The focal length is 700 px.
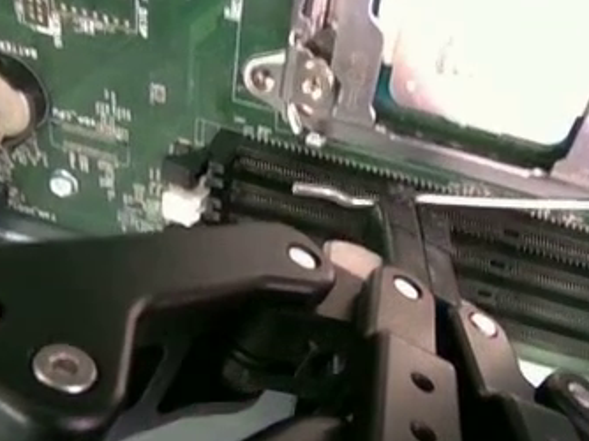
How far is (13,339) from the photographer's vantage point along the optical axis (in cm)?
7.2

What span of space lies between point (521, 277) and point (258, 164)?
7.2 cm

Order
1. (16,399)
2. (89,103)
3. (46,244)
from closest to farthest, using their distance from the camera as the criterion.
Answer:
(16,399) < (46,244) < (89,103)

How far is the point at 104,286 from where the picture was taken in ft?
0.281

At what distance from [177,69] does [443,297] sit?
0.276ft

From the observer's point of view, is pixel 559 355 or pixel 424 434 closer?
pixel 424 434

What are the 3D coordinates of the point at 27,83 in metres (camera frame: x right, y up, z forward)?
(-0.064, 0.033, 0.178)

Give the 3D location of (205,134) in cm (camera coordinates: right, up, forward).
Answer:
(-2.1, 2.1, 17.6)

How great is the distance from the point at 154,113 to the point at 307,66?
45 mm

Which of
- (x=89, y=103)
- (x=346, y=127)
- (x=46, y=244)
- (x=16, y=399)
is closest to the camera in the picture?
(x=16, y=399)

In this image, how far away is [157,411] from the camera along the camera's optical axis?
0.098 meters

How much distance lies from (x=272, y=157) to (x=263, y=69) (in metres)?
0.021

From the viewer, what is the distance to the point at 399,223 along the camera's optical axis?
0.145m

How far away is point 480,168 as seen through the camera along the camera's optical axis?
0.156m

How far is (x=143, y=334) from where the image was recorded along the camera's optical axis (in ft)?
0.287

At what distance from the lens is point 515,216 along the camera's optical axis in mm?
164

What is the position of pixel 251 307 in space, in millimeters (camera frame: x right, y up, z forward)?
(-6, -13, 103)

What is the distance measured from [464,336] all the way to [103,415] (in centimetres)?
6.6

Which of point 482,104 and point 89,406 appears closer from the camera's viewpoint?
point 89,406

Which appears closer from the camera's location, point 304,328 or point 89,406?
point 89,406

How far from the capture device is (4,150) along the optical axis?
194 millimetres

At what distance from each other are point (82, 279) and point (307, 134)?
8.7cm

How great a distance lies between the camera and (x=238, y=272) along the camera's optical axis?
10.0 cm
